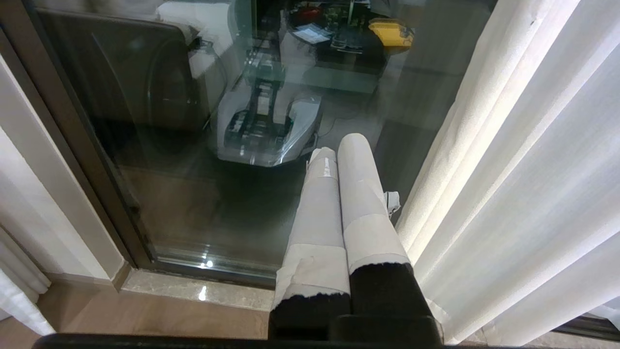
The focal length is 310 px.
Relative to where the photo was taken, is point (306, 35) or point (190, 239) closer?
point (306, 35)

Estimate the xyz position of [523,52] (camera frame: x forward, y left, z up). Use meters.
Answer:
(0.494, -0.343, 0.202)

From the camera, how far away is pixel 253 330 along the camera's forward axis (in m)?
1.08

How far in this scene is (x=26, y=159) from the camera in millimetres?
743

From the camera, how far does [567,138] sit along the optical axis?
22.27 inches

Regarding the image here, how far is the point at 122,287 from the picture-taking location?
1.15 m

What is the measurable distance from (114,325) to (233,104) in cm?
91.9

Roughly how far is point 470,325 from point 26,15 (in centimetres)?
134.1

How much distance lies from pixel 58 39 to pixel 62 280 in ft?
3.07

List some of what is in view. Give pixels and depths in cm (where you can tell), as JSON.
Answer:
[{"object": "pale stone sill", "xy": [203, 291], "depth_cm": 116.1}, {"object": "glass", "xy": [193, 170]}]

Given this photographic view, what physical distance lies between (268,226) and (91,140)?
52.4 cm

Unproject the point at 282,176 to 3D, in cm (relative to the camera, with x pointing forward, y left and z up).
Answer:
(80.8, 7.5, 0.3)

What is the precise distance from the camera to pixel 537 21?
46.4cm

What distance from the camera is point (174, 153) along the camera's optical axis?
0.80 m

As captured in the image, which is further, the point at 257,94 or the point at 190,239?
the point at 190,239

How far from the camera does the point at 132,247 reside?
1.11 meters

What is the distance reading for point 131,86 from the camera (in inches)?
26.47

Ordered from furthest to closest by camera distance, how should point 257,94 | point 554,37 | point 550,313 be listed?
point 550,313
point 257,94
point 554,37
